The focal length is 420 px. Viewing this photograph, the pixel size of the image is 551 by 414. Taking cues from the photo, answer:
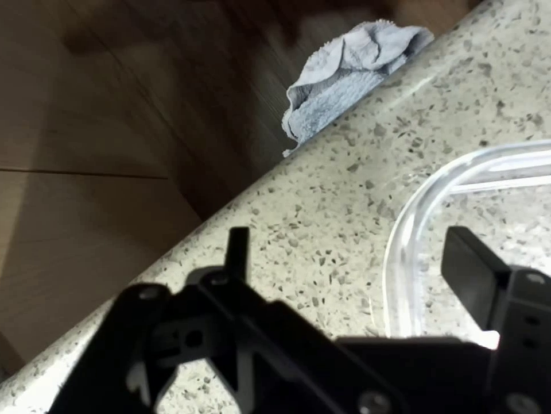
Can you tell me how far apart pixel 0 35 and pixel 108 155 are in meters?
0.245

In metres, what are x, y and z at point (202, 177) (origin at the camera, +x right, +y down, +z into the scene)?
(-0.186, -0.074, 1.069)

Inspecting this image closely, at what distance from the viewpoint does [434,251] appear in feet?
0.661

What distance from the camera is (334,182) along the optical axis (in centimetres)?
20.3

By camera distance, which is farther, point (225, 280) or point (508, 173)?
point (508, 173)

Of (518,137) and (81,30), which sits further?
(81,30)

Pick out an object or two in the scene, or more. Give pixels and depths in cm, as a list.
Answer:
- towel (345,75): 30.2 cm

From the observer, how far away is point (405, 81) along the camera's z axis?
0.659 feet

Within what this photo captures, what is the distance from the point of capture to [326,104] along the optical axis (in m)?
0.286

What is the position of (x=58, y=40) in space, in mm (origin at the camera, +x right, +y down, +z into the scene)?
(-498, -383, 966)

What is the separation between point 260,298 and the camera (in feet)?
0.343

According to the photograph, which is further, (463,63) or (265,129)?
(265,129)

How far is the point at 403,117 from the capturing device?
0.200 meters

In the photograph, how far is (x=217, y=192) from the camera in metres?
1.070

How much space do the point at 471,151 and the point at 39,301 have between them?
13.17 inches

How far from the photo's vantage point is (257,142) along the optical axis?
1060 millimetres

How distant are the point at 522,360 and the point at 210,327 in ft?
0.242

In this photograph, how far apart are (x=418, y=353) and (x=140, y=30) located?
3.739 ft
